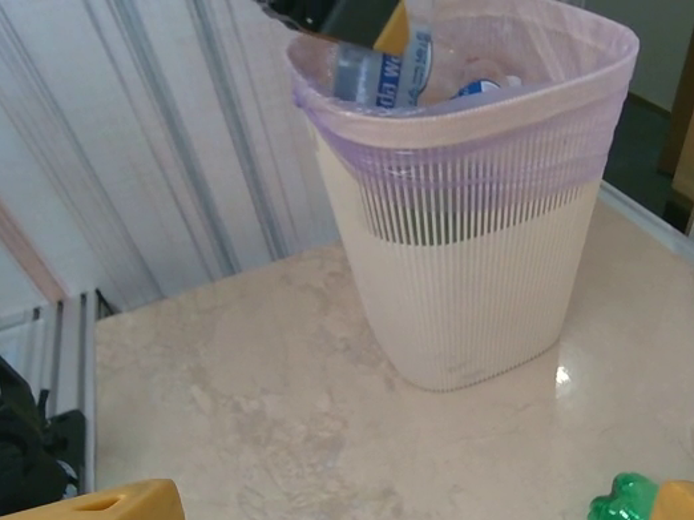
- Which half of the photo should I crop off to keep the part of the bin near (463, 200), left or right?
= left
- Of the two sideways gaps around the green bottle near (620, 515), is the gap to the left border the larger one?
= yes
